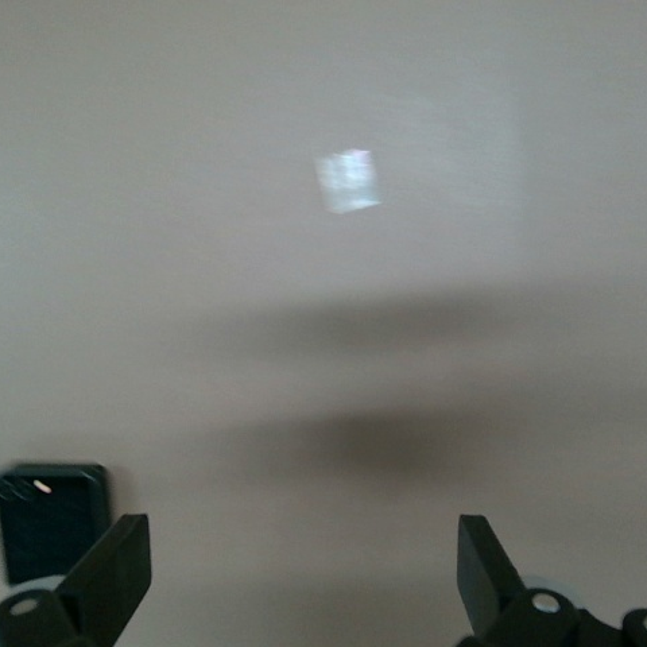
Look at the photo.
(1) Left or right of the gripper: the squarish black phone?
Solution: left
(2) please estimate depth for the squarish black phone
(in inches)
Solution: roughly 13.2 inches
